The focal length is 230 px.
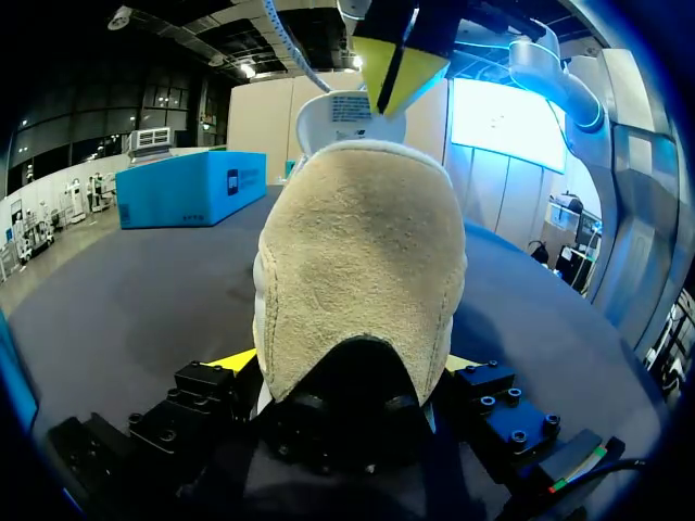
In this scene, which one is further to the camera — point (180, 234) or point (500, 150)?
point (500, 150)

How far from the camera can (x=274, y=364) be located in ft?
0.213

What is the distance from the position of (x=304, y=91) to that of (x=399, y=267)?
8.761 ft

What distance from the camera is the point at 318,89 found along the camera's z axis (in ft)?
6.186

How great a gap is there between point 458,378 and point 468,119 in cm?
210.9

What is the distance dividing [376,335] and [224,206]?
0.453m

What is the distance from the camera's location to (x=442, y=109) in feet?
5.441

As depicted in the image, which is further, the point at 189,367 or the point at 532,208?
the point at 532,208

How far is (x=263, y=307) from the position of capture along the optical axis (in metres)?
0.067

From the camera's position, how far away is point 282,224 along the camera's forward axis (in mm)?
64

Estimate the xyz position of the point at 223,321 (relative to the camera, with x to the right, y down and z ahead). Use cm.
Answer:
(-9.6, 4.4, 15.9)

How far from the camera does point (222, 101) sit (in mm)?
4342

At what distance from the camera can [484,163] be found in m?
1.869

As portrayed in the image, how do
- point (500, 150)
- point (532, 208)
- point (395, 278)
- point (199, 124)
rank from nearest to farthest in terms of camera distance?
point (395, 278) → point (500, 150) → point (532, 208) → point (199, 124)

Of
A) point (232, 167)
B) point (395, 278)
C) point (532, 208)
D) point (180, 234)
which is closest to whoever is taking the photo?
point (395, 278)

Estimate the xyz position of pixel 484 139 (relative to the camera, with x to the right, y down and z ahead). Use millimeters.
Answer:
(1131, -1028, 1406)

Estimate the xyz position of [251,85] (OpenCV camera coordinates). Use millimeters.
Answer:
(-1100, -2111, 1890)

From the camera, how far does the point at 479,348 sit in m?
0.149

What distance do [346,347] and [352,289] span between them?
0.054ft

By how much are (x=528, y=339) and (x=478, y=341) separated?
0.200 ft

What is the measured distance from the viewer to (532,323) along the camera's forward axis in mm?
174

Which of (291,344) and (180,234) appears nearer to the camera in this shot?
(291,344)

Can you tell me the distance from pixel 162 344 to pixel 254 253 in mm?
176
